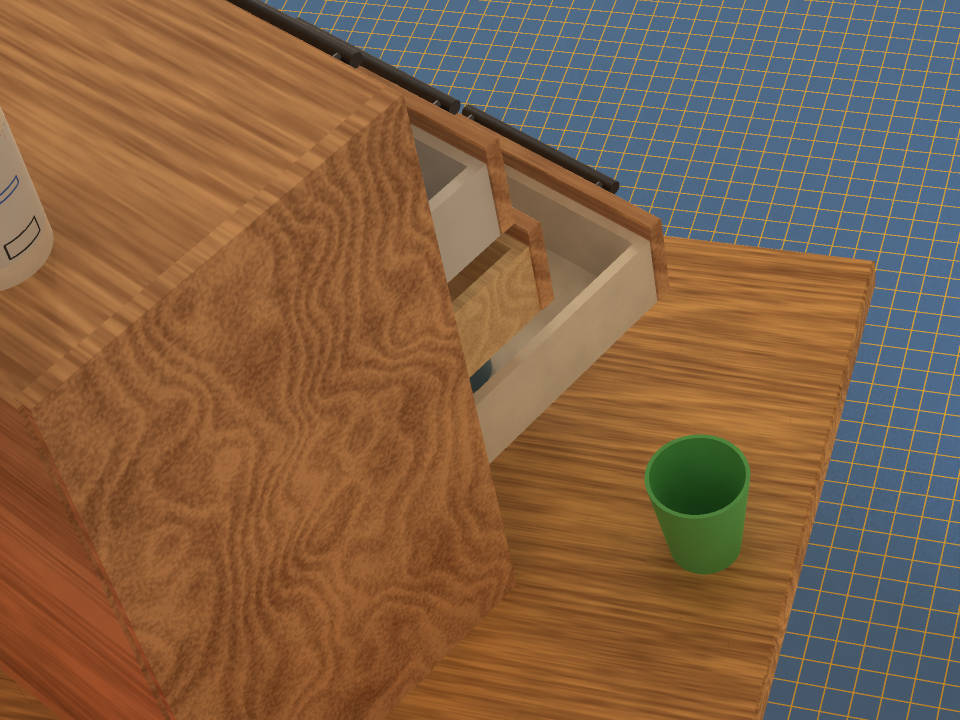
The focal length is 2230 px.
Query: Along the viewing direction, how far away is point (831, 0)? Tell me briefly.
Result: Estimated at 3.00m.
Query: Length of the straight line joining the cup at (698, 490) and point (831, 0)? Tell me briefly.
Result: Roughly 1.58m in a straight line.
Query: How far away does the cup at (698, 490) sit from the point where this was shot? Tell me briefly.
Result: Around 1.55m.
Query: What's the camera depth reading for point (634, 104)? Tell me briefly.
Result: About 2.92m.
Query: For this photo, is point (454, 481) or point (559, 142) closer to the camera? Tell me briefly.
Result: Point (454, 481), by the look of it.
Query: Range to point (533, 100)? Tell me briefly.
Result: Approximately 2.95m.
